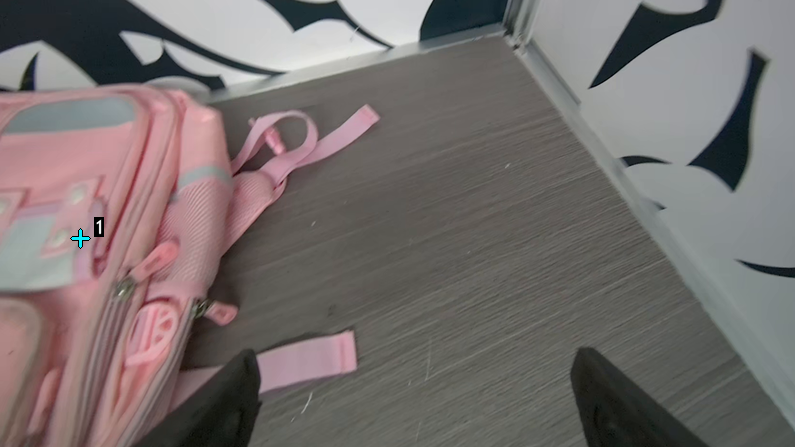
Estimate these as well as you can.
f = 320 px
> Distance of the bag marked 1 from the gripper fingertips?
27.6 cm
